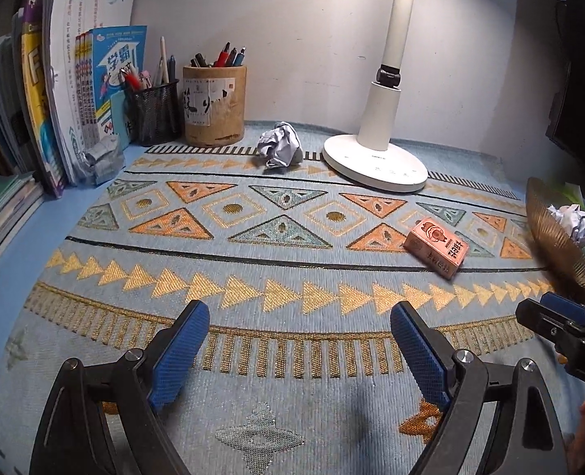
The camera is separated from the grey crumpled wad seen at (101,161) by 239 millimetres.
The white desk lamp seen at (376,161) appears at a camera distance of 319 millimetres.
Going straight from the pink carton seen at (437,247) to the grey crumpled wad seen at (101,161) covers 384 millimetres.
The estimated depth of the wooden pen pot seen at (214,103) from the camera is 300 millimetres.
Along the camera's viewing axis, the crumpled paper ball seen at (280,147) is 289 millimetres out.
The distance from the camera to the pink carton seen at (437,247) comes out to 195 millimetres.
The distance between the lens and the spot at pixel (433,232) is 210 millimetres.
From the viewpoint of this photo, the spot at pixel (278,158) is 296 millimetres away.
